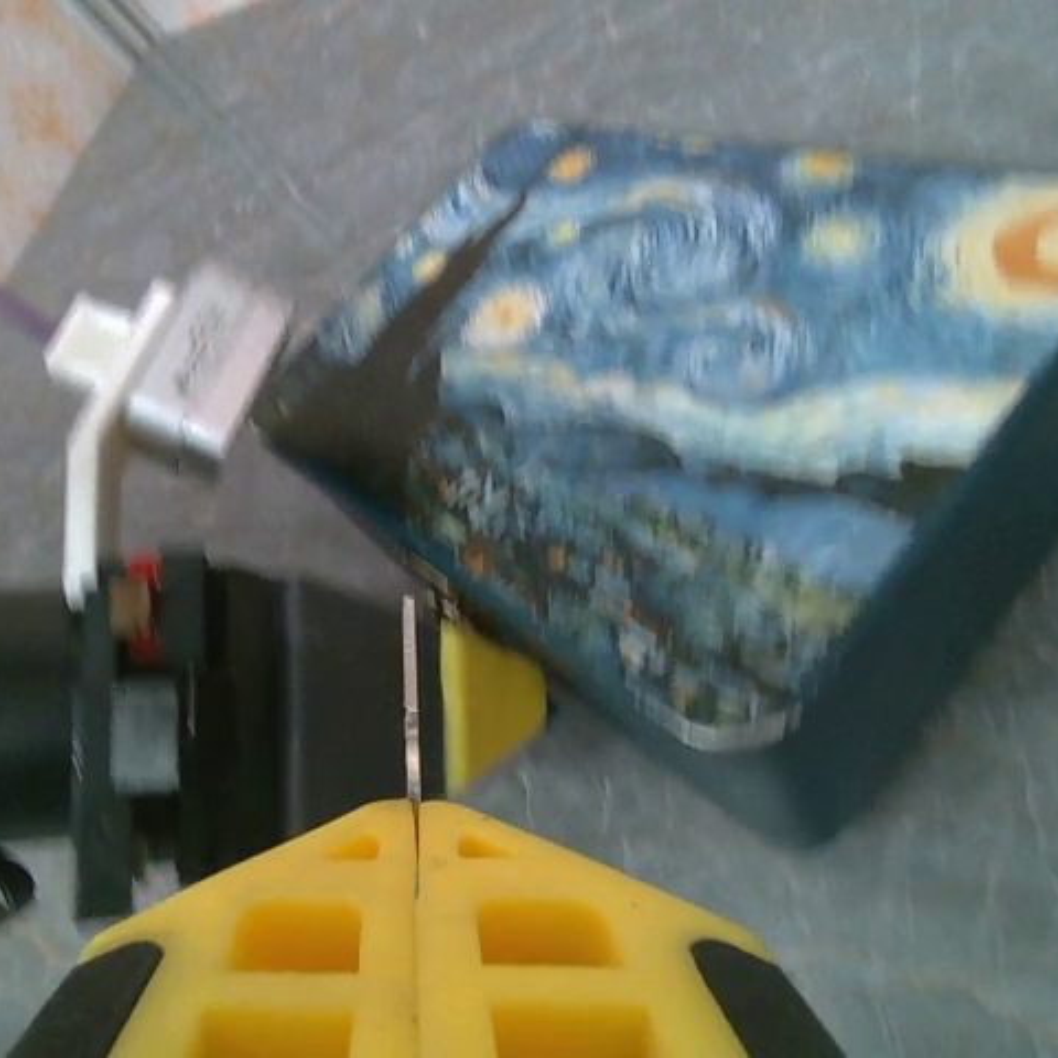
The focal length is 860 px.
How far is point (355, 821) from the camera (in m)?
0.085
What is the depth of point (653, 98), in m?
0.347
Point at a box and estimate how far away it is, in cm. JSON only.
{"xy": [743, 441], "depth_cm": 16.5}
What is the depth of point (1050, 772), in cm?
18.2
